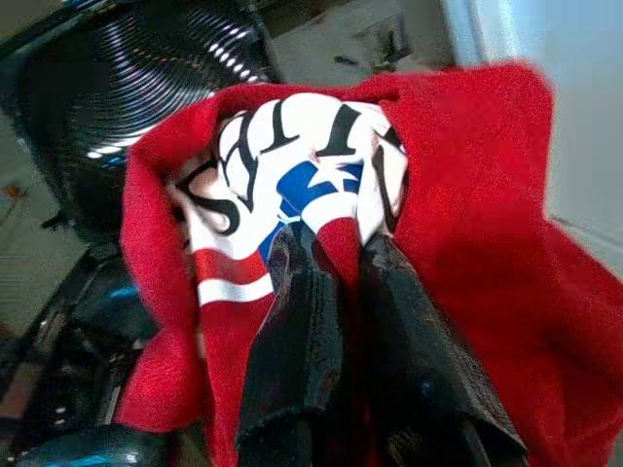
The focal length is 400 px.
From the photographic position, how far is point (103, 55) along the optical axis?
2.135ft

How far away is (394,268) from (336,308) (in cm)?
1.5

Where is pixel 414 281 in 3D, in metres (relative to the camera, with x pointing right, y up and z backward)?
(0.018, -0.009, -0.071)

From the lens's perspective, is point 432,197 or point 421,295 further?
point 432,197

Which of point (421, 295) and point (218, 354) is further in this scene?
point (218, 354)

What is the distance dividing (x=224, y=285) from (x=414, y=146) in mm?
63

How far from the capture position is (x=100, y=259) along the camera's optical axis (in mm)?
774

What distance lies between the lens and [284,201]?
0.100 metres

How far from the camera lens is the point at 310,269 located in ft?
0.237

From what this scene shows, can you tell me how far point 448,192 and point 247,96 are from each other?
2.81 inches

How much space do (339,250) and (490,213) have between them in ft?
0.134

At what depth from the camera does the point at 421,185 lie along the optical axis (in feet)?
0.317

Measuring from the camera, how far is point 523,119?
0.100 meters

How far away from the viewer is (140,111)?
68.0 cm

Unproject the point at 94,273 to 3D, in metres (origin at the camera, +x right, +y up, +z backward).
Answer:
(-0.410, -0.085, -0.744)

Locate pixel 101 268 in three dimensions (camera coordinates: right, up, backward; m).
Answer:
(-0.404, -0.075, -0.757)

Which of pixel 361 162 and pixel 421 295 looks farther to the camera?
pixel 361 162

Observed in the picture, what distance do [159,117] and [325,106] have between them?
0.657 metres

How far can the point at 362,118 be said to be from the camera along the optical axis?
4.02 inches

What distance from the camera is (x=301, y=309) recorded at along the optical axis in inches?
2.56

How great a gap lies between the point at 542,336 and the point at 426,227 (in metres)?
0.039
